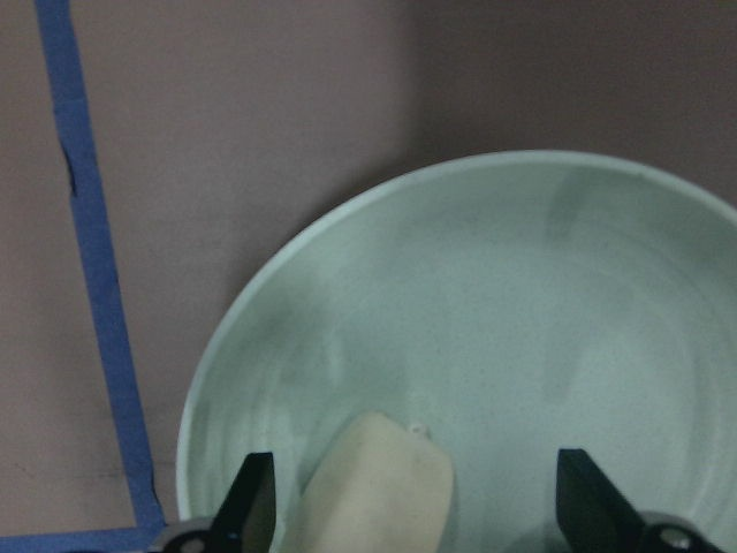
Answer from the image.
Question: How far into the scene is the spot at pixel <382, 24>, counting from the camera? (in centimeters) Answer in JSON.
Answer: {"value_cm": 15.0}

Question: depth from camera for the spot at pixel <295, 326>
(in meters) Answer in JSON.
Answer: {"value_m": 0.163}

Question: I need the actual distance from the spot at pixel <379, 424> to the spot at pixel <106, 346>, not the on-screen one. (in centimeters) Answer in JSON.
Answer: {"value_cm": 9.1}

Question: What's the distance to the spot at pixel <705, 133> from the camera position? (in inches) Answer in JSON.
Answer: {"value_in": 6.2}

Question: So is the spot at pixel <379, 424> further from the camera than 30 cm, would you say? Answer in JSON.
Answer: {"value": false}

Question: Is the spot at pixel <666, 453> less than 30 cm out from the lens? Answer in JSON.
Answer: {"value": true}

